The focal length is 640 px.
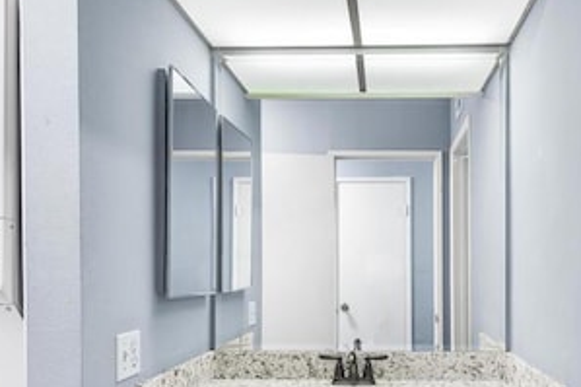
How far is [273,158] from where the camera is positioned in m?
2.49

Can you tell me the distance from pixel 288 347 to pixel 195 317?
14.8 inches

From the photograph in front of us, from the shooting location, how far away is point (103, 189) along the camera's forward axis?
5.20 ft

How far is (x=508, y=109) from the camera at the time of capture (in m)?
2.19

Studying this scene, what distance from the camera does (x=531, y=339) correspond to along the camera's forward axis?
1.86m

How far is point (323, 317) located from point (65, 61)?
4.23 feet

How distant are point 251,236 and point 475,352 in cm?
94

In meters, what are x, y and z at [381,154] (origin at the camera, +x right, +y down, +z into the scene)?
(0.35, -0.14, 2.41)

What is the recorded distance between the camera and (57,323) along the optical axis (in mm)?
1452

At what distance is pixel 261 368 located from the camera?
232 centimetres

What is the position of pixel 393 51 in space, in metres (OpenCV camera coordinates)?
(0.37, -0.49, 2.27)

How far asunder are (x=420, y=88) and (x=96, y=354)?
1.51m

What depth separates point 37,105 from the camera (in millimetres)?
1500

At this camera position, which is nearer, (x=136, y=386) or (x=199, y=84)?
(x=136, y=386)

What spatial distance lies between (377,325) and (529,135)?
2.88 feet

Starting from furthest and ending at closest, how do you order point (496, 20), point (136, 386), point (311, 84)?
point (311, 84) > point (496, 20) > point (136, 386)

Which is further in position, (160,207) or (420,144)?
(420,144)

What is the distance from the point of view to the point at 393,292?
233cm

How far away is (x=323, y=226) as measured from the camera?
7.93ft

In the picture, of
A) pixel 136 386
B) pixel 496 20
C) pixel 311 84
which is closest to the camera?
pixel 136 386

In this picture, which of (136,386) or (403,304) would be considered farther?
(403,304)

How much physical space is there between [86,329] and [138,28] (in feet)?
2.73

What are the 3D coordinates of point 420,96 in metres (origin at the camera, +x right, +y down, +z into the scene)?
(0.50, -0.36, 2.41)
